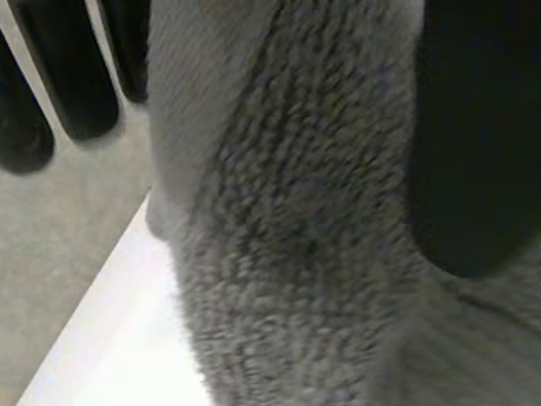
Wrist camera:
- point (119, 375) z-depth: 0.444 meters.
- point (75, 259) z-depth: 0.621 meters.
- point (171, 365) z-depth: 0.384 meters.
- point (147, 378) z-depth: 0.401 meters.
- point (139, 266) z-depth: 0.533 meters.
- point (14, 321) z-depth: 0.612 meters.
